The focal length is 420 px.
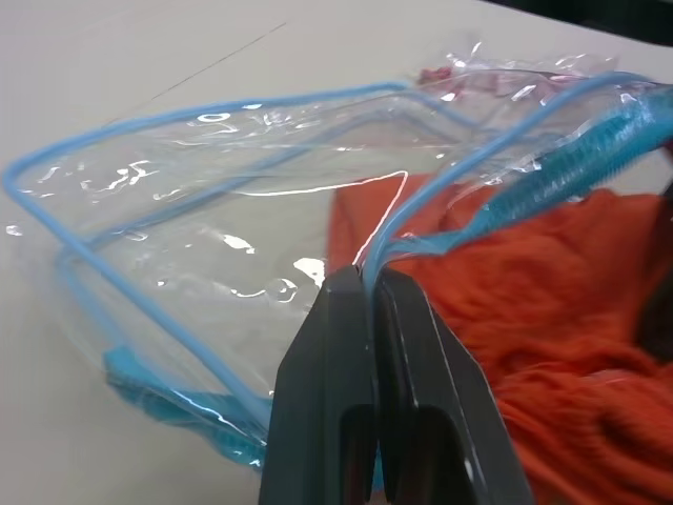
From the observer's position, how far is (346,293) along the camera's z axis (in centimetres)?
7.7

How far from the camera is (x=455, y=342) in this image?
68 millimetres

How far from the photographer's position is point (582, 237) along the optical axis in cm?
16.8

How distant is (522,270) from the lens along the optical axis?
0.16 meters

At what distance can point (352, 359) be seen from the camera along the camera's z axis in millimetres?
65

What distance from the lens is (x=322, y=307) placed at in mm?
75

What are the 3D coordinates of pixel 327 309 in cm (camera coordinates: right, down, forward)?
(-0.1, 1.0, 7.3)

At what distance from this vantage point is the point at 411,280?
82mm

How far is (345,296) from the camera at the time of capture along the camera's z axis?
3.02 inches

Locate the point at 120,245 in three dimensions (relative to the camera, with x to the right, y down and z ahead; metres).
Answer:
(-0.094, -0.003, 0.181)

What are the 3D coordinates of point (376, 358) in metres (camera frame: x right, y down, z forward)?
(0.007, 0.019, 0.074)

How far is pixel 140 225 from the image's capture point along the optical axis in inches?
7.58
